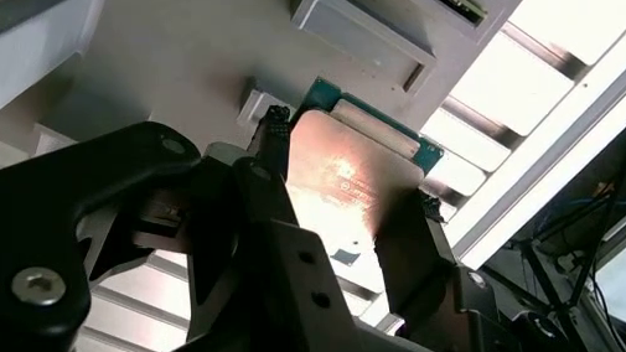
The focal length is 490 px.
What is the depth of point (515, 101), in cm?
22.0
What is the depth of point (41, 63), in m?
0.17
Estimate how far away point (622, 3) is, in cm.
19.5
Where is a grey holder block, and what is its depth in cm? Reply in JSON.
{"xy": [325, 14], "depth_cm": 18.3}
